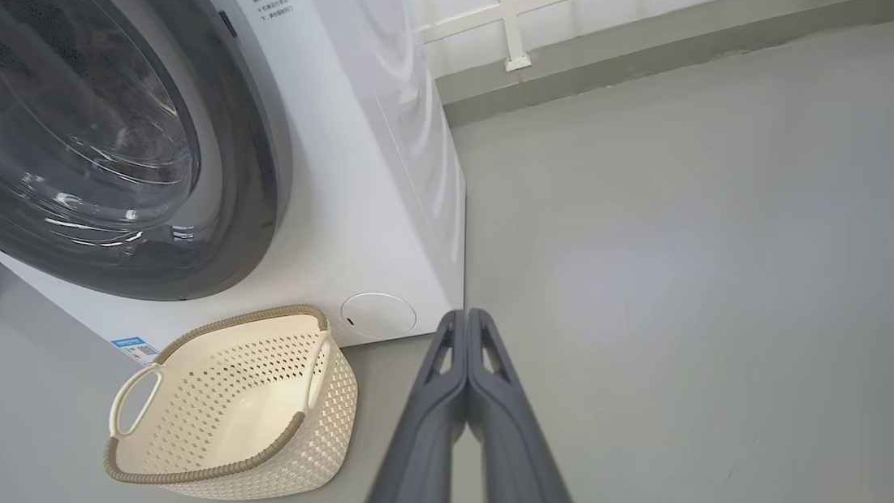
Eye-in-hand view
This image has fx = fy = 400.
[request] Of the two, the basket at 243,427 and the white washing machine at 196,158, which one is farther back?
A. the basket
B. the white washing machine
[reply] A
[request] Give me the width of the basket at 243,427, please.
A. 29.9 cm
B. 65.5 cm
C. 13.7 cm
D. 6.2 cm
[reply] A
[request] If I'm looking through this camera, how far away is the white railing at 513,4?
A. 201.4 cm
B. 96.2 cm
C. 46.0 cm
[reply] B
